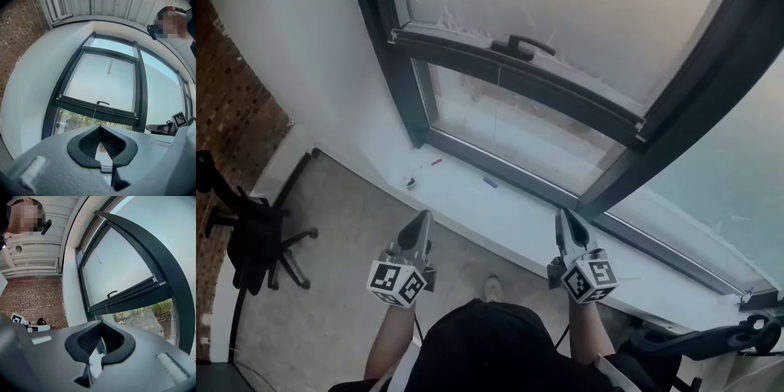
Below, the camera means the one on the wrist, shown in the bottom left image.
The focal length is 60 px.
Query: Of point <152, 260> and the handle @ <109, 294>, which lies nearer to the camera?
Result: Point <152, 260>
Query: More than 50 inches between the camera and point <65, 314>? Write 1 for yes and 0 for no.
Result: 1
Query: Does point <110, 255> appear closer to the camera than point <77, 261> in this picture? Write 1 for yes and 0 for no.
Result: 1
Query: In terms of distance to the camera, which is greater: point <105, 259> or point <56, 303>?
Result: Point <56, 303>
Query: Give the depth of point <101, 257> relative to the camera.
Result: 23.0 inches
